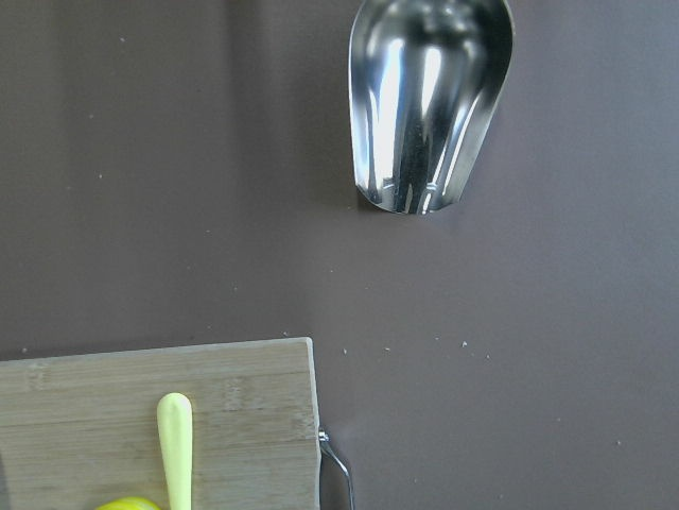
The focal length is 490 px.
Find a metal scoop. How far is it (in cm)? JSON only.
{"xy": [428, 58], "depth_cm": 30.3}
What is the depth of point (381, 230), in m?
0.332
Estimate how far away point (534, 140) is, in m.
0.326
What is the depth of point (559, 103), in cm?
32.4
